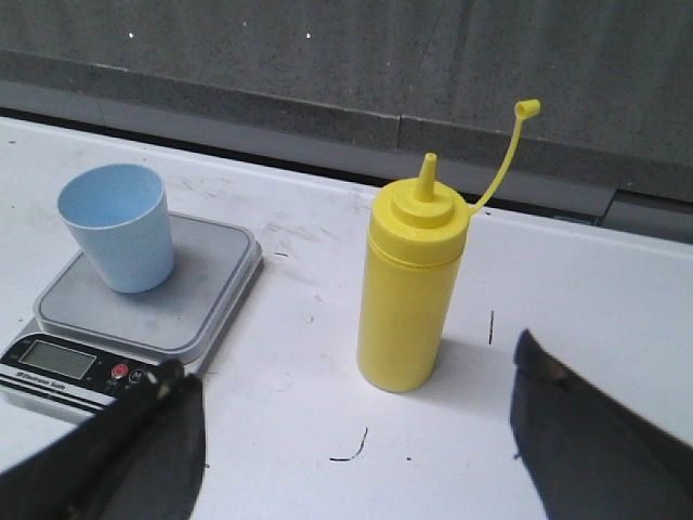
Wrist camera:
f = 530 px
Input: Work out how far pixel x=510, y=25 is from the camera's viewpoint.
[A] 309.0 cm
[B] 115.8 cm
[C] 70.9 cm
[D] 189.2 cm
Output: [C]
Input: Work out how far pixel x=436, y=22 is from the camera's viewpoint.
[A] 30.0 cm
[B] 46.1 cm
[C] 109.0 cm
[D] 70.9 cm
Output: [D]
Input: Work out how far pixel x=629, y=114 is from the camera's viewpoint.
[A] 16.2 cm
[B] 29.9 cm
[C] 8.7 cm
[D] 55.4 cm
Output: [D]
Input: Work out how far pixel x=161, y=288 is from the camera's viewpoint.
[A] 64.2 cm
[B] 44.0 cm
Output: [B]
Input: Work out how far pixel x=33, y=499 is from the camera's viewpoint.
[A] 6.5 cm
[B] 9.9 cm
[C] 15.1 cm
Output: [A]
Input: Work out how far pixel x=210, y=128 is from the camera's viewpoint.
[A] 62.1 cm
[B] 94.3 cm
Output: [A]
